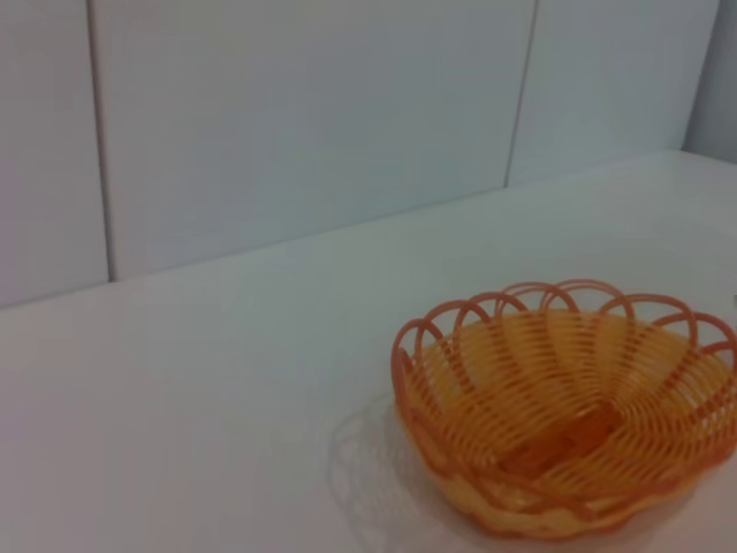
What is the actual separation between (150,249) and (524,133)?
0.372 meters

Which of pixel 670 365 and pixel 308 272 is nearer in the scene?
pixel 670 365

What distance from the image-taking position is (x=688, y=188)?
2.322 ft

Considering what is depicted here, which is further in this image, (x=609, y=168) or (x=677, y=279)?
(x=609, y=168)

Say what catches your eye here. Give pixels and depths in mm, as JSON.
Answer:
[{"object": "white panelled wall", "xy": [289, 115], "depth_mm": 460}]

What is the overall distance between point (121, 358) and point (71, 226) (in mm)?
89

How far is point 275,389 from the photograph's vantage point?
0.337 meters

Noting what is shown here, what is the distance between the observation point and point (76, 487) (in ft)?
0.885

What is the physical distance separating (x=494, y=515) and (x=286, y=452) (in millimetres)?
94

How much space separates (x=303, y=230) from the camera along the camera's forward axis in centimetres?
51.1

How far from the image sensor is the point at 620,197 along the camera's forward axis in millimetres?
662

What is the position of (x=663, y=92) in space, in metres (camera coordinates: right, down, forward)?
(0.342, -0.211, 0.800)

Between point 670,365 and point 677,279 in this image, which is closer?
point 670,365

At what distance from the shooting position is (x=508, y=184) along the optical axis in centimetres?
66.5

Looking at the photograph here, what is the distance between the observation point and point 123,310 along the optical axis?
39.6 cm

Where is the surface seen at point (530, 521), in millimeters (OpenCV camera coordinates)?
(58, 83, 242)

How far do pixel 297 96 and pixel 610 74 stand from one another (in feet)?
1.294

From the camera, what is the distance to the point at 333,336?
0.387 m
